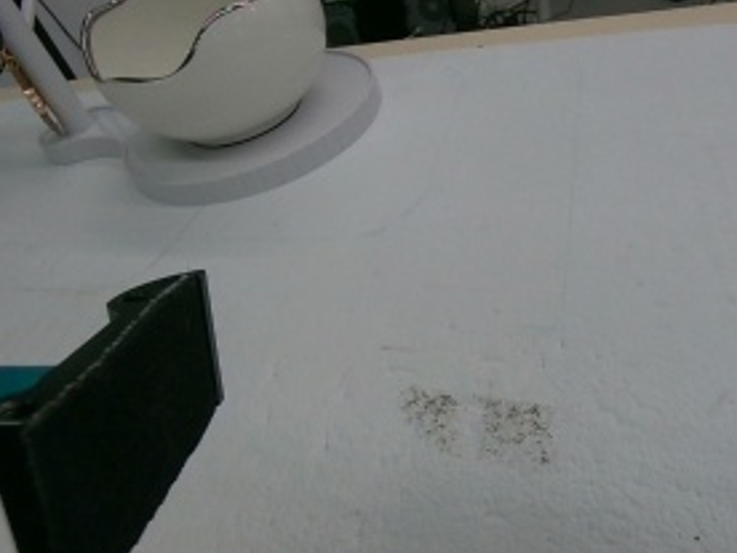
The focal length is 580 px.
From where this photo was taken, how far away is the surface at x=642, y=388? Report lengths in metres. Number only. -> 0.175
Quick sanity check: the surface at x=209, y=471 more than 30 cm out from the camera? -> no
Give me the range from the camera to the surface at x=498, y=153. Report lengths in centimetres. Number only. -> 29.3
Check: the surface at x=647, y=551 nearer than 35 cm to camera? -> yes
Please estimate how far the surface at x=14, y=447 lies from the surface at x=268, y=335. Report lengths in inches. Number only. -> 7.3
